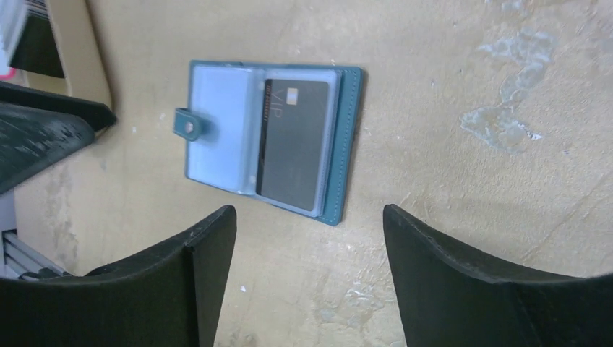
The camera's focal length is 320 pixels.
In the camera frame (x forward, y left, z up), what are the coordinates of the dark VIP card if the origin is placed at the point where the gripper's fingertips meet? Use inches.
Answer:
(2.4, 0.4, 2.7)
